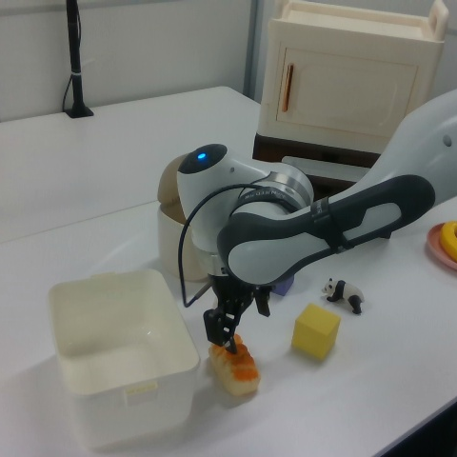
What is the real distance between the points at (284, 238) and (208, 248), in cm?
17.3
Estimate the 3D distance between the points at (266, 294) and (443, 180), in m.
0.417
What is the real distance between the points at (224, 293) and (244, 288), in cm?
3.2
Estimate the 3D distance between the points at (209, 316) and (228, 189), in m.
0.219
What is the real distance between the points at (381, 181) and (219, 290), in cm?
34.0
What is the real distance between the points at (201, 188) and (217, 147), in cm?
6.1
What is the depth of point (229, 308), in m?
0.881
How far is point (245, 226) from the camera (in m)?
0.669
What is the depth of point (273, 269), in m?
0.676
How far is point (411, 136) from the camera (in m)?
0.617
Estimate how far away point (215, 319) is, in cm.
86.4
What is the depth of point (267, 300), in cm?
96.5
